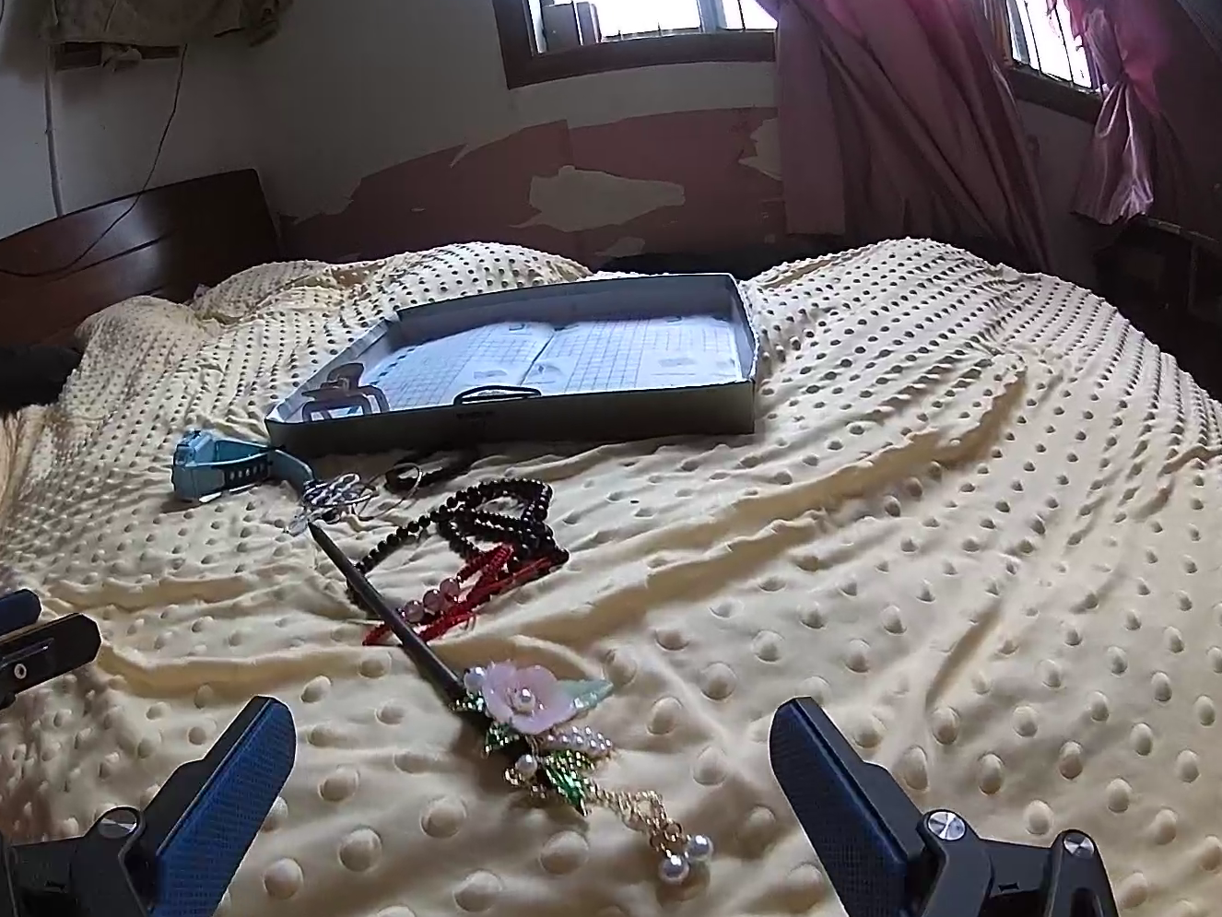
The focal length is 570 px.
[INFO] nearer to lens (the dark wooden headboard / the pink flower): The pink flower
